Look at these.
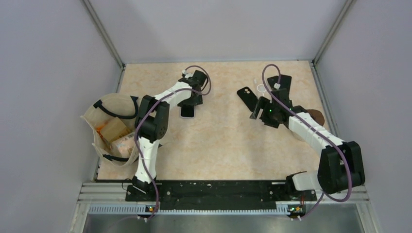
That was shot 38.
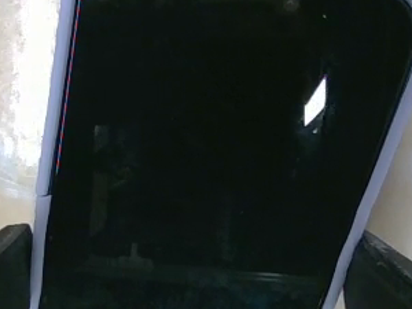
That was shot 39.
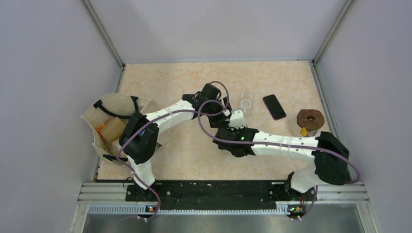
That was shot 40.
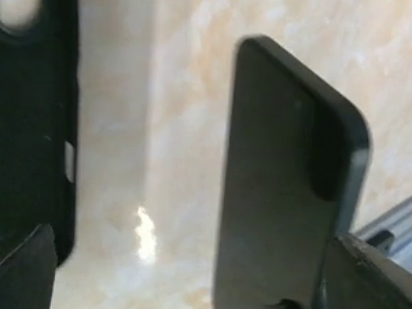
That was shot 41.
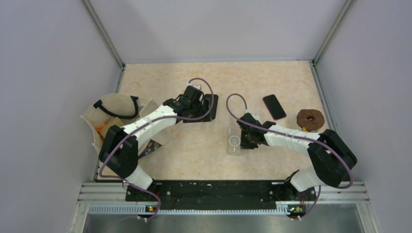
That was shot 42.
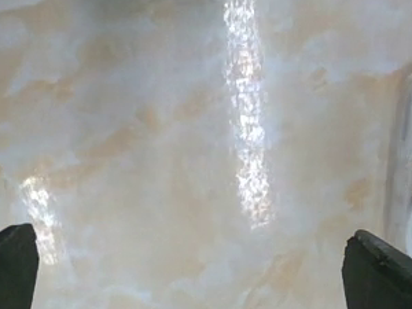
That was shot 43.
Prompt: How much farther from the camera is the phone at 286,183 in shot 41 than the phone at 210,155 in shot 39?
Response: 6.5 centimeters.

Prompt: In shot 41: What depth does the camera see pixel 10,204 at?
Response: Approximately 22.5 centimeters.

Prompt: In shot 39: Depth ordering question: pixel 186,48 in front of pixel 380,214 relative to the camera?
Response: Yes.

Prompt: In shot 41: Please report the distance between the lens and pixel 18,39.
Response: Approximately 19.3 centimeters.

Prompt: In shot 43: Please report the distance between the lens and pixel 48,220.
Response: Approximately 22.9 centimeters.

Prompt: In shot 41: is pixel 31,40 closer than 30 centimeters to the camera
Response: Yes.

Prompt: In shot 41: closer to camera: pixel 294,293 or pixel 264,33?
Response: Pixel 294,293.

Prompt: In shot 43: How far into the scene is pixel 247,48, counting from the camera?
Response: Approximately 23.3 centimeters.

